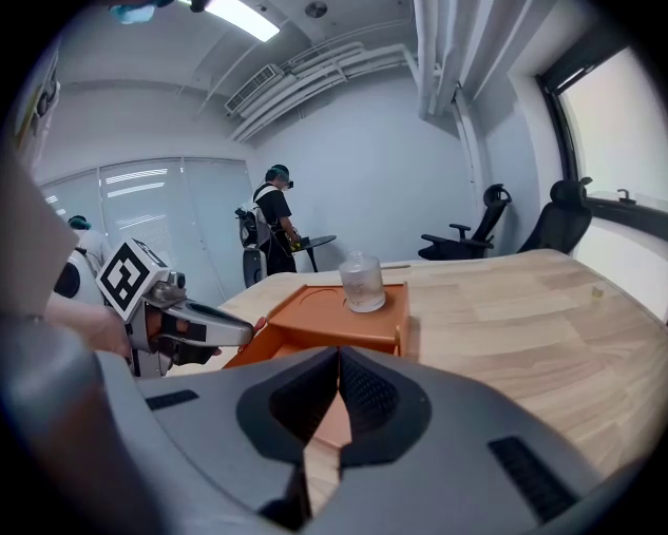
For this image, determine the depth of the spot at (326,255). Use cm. The camera is 253.1cm from the spot at (326,255).
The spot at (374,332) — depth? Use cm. Roughly 20.0cm.
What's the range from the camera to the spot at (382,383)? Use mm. Depth: 73mm.
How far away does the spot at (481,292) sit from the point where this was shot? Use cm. Depth: 28.8cm.
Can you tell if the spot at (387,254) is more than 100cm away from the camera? yes
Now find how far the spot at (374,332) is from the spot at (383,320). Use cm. roughly 2.8cm
